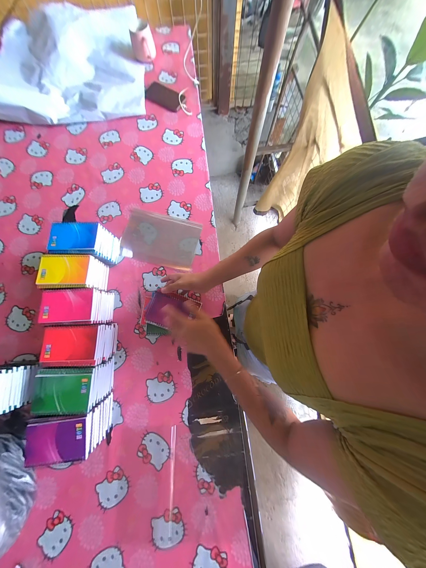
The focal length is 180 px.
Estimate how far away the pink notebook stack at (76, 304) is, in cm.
50.3
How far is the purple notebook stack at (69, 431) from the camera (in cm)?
44.0
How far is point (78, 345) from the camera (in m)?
0.434
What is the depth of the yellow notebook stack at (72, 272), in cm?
52.2
